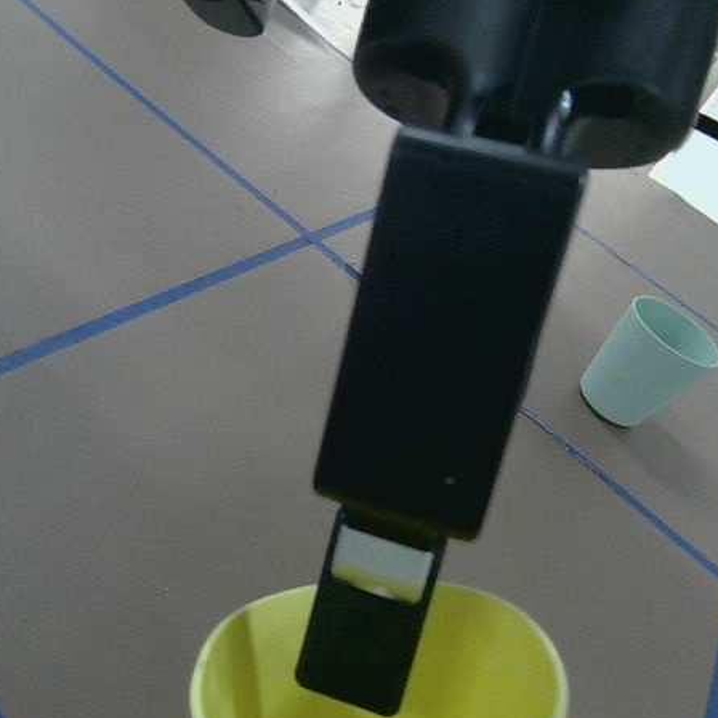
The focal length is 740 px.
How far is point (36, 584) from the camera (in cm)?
30.6
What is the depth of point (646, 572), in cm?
47.9
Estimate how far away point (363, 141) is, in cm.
78.0
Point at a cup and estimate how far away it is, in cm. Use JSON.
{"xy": [659, 351], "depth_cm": 53.9}
